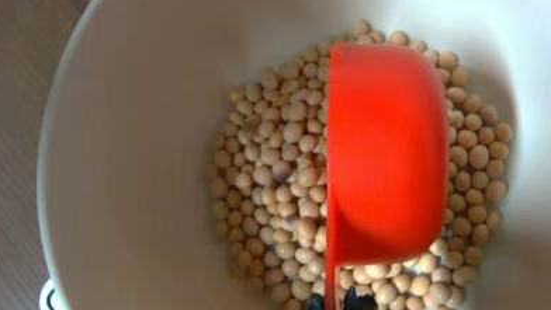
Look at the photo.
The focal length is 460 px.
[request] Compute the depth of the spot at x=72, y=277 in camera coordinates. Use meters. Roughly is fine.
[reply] about 0.12m
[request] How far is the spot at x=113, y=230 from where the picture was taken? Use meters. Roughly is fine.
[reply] about 0.14m
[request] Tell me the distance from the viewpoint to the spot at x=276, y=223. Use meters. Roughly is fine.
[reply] about 0.17m
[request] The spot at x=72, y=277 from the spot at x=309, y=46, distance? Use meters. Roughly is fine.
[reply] about 0.12m
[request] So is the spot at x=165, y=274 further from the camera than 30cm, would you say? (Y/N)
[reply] N
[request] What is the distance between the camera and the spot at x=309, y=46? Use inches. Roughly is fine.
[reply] about 7in
